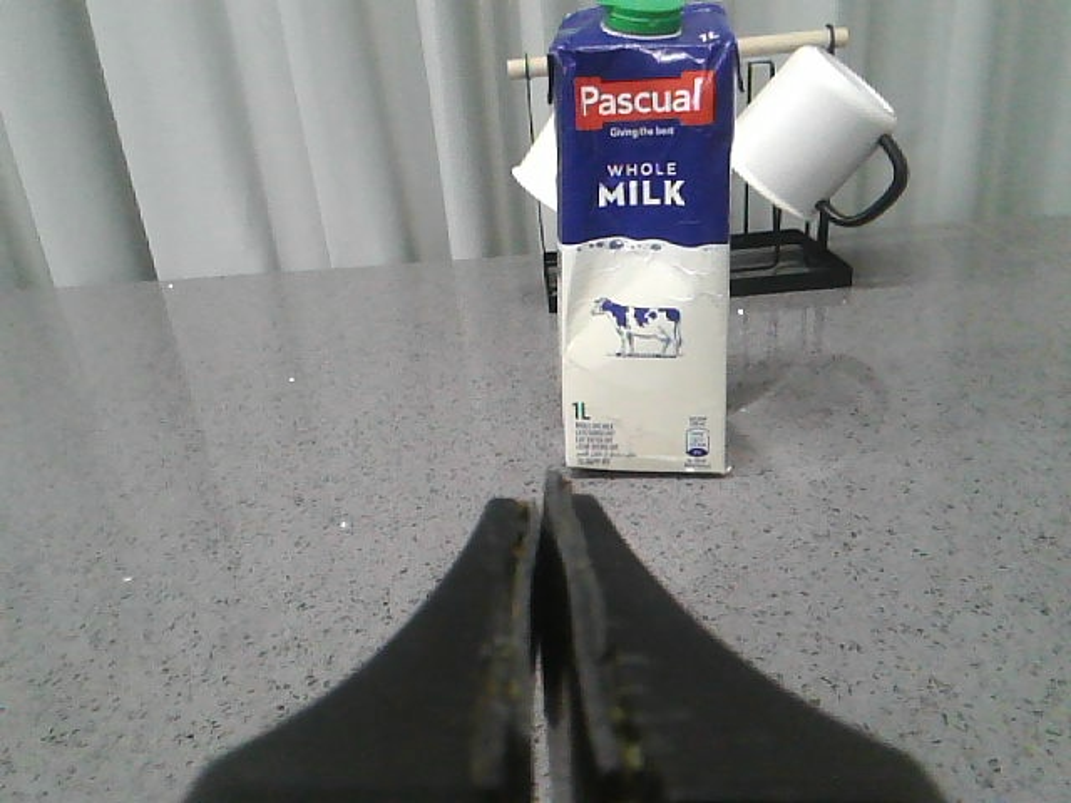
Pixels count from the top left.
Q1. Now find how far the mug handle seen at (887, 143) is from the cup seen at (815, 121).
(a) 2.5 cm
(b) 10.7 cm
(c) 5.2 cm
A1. c

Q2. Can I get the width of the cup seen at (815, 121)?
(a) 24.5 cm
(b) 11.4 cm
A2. b

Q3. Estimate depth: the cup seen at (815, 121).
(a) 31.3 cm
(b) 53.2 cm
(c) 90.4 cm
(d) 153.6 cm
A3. b

